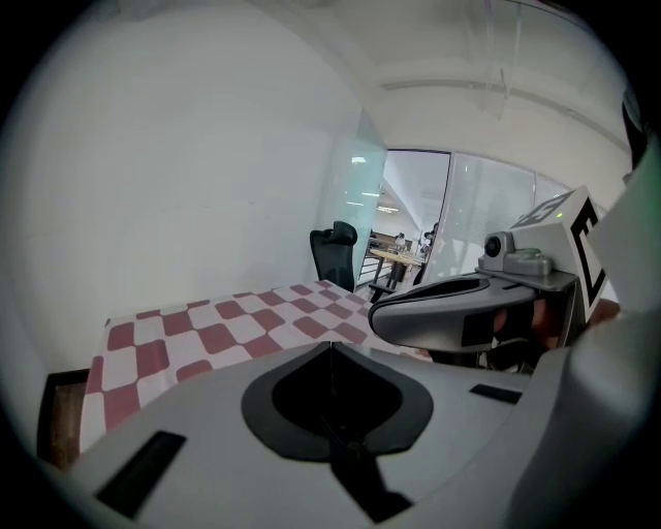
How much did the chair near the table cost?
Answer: I can't tell its price from the photo.
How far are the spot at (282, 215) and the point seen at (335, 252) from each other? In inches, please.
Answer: 18.8 inches
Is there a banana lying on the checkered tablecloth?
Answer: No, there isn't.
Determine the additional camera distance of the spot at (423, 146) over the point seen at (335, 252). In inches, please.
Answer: 13.4 inches
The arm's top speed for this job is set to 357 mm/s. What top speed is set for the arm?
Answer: 357 mm/s.
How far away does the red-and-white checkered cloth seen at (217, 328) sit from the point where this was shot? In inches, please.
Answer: 11.7 inches
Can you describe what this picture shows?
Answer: A fisheye view over a gray gripper shows a table with a checkered cloth, a white wall, and an office area seen through a doorway beyond.
